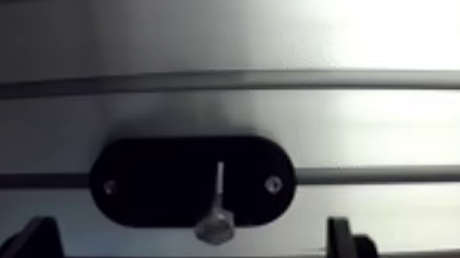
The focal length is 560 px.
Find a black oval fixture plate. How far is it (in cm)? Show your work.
Pixel: (152, 173)
Edge pixels: (90, 184), (294, 179)
Size in the image = √((294 - 90)² + (184 - 179)²) = 204 px
Real size ≈ 10.3 cm
Distance = focal length · real size / size in the image = 560 · 10.3 / 204 = 28.3 cm
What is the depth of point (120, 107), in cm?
26.5
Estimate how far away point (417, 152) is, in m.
0.279
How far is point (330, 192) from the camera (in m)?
0.285
